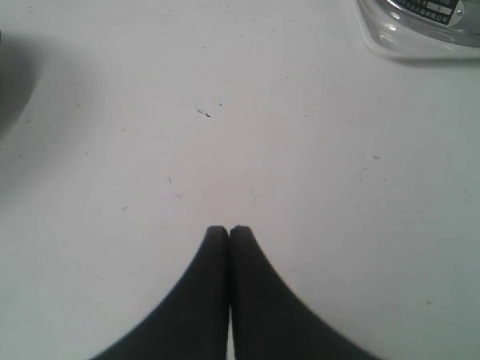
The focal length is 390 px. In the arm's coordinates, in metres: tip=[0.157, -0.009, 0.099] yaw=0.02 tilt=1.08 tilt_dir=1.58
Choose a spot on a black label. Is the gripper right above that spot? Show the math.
Black label: pixel (436, 7)
Going straight down, the gripper lands at: (224, 352)
Error right in the picture: about 0.184 m
Error up in the picture: about 0.264 m
Picture right, in the arm's axes = (cos(yaw), sin(yaw)) = (cos(0.02), sin(0.02)) = (1.000, 0.020)
Picture up, in the arm's axes = (-sin(yaw), cos(yaw)) = (-0.020, 1.000)
Move = error right * picture right + error up * picture up = 0.184 * (1.000, 0.020) + 0.264 * (-0.020, 1.000) = (0.179, 0.268) m
Goal = tip + move = (0.157, -0.009) + (0.179, 0.268) = (0.336, 0.259) m
Length of the move = sqrt(0.179^2 + 0.268^2) = 0.322 m
Lined up (within 0.02 m)? 0.322 >= 0.02, so no
